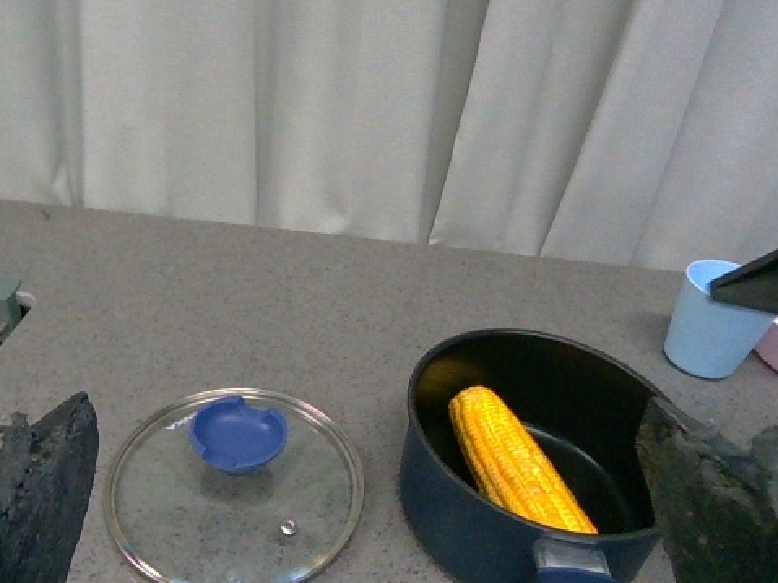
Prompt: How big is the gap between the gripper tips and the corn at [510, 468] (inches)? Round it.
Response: Looks like 12 inches.

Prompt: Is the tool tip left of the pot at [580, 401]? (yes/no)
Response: yes

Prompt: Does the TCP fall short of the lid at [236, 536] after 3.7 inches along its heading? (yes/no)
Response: yes

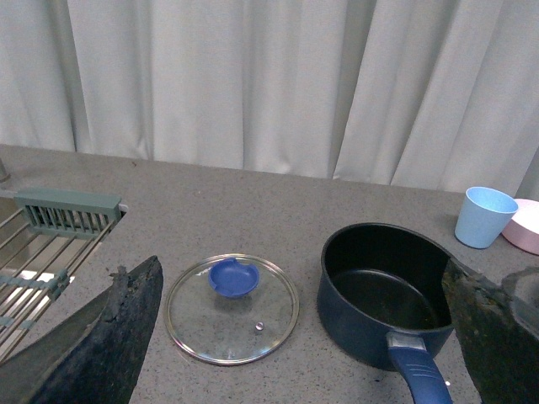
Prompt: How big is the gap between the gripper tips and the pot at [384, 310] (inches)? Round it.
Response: Looks like 15 inches.

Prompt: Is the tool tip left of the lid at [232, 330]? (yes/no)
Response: no

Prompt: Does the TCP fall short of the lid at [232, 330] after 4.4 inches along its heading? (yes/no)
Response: yes

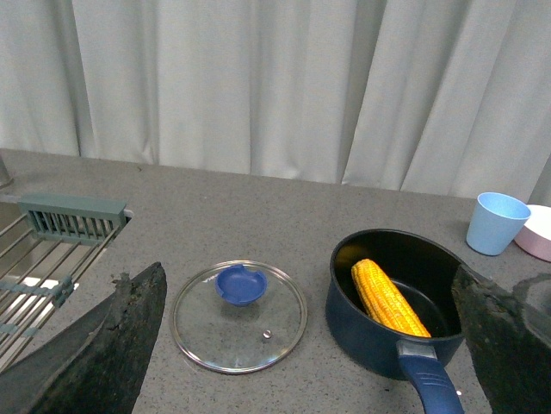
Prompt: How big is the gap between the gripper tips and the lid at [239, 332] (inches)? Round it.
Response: Looks like 13 inches.

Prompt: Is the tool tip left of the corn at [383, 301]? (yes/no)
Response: yes

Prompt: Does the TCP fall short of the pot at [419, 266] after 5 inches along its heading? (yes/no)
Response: yes

